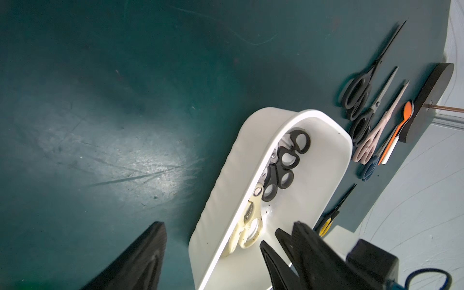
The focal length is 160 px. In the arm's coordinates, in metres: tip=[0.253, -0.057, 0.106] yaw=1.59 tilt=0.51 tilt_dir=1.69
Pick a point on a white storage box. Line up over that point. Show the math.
White storage box: pixel (235, 272)
Where the gripper would land: (185, 157)
Gap right in the image ≈ 0.048 m
Gap up in the image ≈ -0.189 m
Image right, in the arm's axes = (cos(yaw), sin(yaw)) = (cos(1.59), sin(1.59)) = (-0.019, 1.000)
Image up, in the arm's axes = (-sin(yaw), cos(yaw)) = (-1.000, -0.019)
Move = gap right × image right + gap up × image up = 0.048 × (-0.019, 1.000) + (-0.189) × (-1.000, -0.019) = (0.188, 0.052) m
New position = tip + move = (0.253, -0.057) + (0.188, 0.052) = (0.441, -0.005) m
Distance to move = √(0.188² + 0.052²) = 0.195 m
Lined up already (within 0.02 m)? 0.195 ≥ 0.02, so no
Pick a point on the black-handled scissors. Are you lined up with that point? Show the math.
Black-handled scissors: pixel (356, 93)
Where the gripper would land: (185, 157)
Gap right in the image ≈ 0.294 m
Gap up in the image ≈ 0.041 m
Image right, in the arm's axes = (cos(yaw), sin(yaw)) = (cos(1.59), sin(1.59)) = (-0.019, 1.000)
Image up, in the arm's axes = (-sin(yaw), cos(yaw)) = (-1.000, -0.019)
Move = gap right × image right + gap up × image up = 0.294 × (-0.019, 1.000) + 0.041 × (-1.000, -0.019) = (-0.047, 0.293) m
New position = tip + move = (0.253, -0.057) + (-0.047, 0.293) = (0.206, 0.236) m
Distance to move = √((-0.047)² + 0.293²) = 0.297 m
Lined up (within 0.02 m)? 0.297 ≥ 0.02, so no
